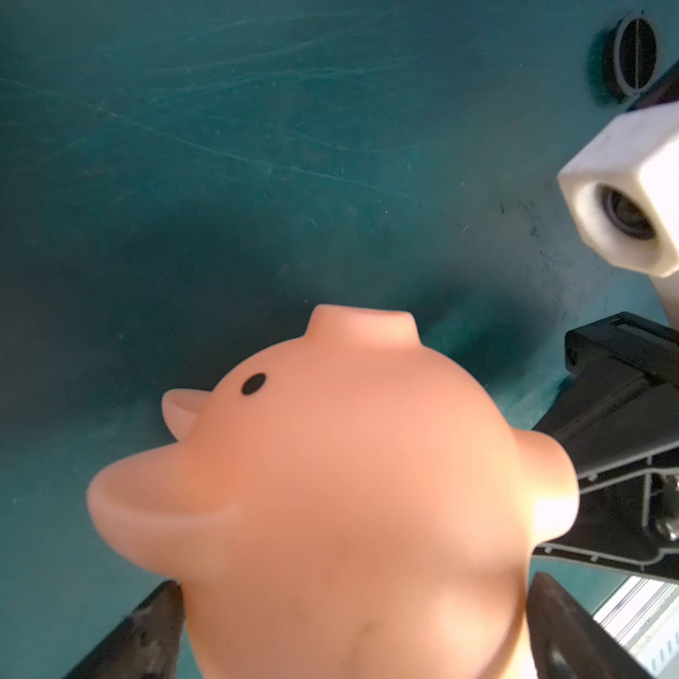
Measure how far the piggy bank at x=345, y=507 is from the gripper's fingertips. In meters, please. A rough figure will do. 0.03 m
